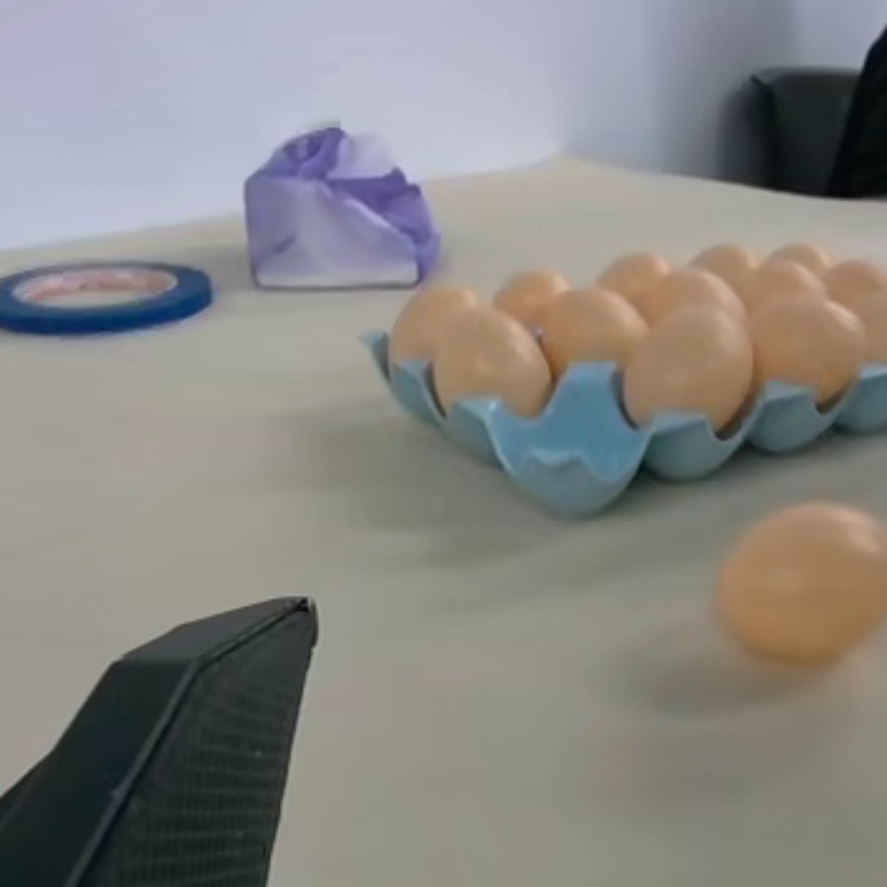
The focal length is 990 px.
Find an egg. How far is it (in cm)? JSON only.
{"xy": [690, 364], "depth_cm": 31.7}
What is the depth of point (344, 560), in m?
0.272
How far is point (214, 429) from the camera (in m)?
0.359
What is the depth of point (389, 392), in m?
0.400
